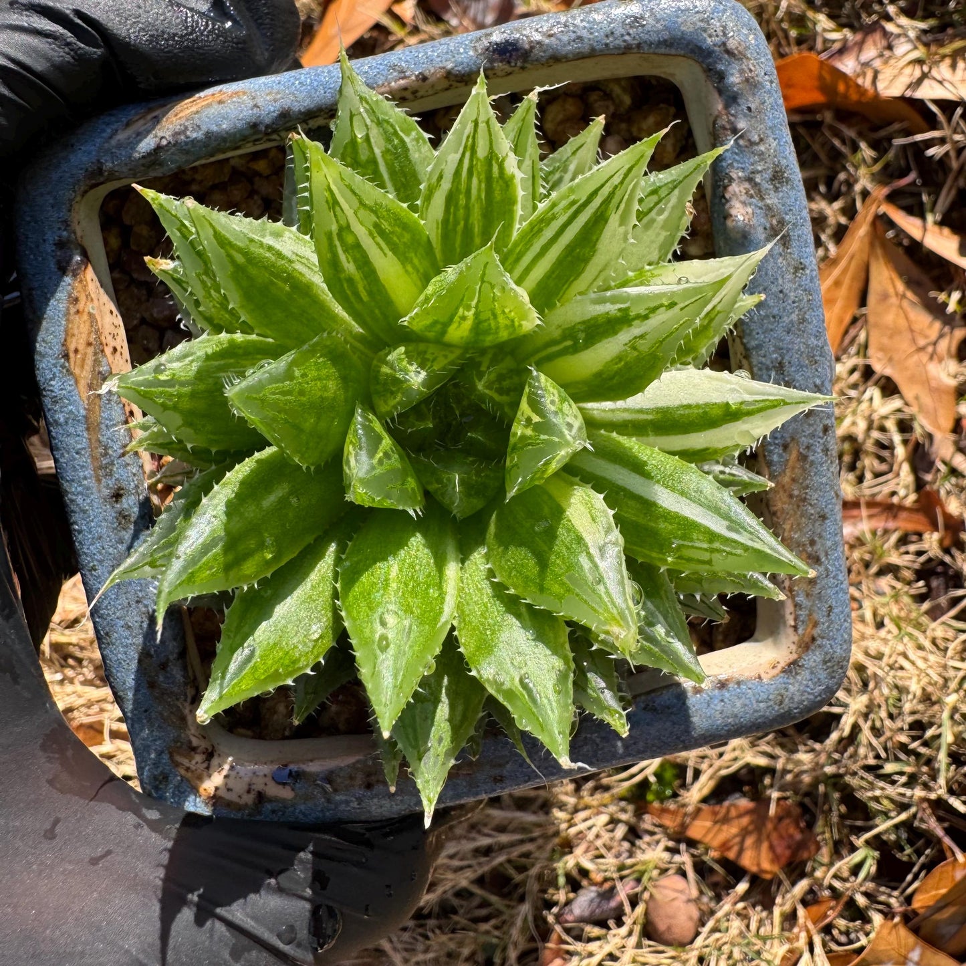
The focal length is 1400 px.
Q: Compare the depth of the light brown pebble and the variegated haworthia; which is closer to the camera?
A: The variegated haworthia.
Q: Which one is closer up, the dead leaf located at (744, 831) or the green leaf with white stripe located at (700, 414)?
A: The green leaf with white stripe.
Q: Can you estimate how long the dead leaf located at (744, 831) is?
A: 3.2 centimeters.
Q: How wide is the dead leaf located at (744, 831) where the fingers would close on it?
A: 1.2 centimeters.
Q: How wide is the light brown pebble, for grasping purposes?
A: 1.0 centimeters.
